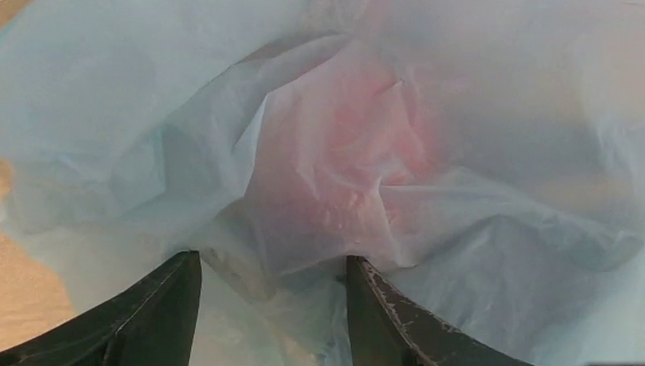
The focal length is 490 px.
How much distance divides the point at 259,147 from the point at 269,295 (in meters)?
0.05

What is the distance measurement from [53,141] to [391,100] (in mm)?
112

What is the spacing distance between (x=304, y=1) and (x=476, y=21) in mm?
61

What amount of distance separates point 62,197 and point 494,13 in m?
0.16

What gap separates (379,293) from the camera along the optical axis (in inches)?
4.48

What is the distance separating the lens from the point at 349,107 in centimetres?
16.9

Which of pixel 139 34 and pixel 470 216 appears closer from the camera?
pixel 139 34

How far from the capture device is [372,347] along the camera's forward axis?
3.82 inches

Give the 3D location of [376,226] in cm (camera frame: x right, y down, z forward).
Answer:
(1.8, 1.5, 17.1)

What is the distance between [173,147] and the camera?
0.16 meters

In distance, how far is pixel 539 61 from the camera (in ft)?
0.60

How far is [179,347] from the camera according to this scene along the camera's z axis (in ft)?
0.39

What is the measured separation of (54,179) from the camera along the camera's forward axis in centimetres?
15.4

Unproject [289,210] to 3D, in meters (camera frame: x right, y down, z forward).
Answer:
(-0.011, 0.009, 0.166)

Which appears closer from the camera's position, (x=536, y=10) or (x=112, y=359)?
(x=112, y=359)

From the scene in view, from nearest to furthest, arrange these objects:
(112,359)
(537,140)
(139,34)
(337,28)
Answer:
(112,359) → (139,34) → (337,28) → (537,140)

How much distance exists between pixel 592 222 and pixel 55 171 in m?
0.19

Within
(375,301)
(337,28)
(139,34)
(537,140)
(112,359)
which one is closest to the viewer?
(112,359)

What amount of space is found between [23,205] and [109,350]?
111 millimetres

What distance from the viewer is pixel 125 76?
14.7 cm

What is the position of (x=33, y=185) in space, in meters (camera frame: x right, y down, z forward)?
(-0.095, 0.001, 0.156)

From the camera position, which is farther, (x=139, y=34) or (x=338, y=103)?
(x=338, y=103)

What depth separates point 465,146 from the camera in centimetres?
18.4
